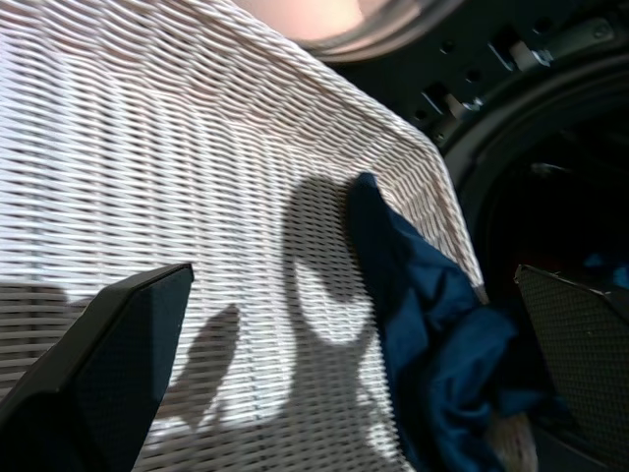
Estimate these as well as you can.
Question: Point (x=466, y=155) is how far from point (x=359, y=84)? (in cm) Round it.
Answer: Roughly 13 centimetres in a straight line.

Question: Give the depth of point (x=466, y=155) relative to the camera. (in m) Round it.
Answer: It's 0.39 metres away.

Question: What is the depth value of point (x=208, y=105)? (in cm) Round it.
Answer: Somewhere near 26 centimetres.

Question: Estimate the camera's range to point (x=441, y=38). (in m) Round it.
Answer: Point (x=441, y=38) sits about 0.30 metres away.

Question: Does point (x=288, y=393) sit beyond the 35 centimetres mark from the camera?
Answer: No.

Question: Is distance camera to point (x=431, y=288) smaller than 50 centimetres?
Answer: Yes.

